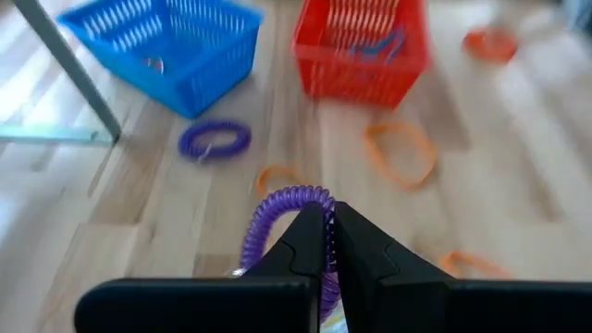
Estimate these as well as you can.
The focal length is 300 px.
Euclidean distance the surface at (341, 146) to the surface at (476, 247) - 12 cm
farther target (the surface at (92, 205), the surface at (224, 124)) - the surface at (224, 124)
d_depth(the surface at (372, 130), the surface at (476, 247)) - 6 cm
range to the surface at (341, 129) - 27 cm
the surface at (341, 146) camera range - 26 cm
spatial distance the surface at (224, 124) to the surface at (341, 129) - 10 cm
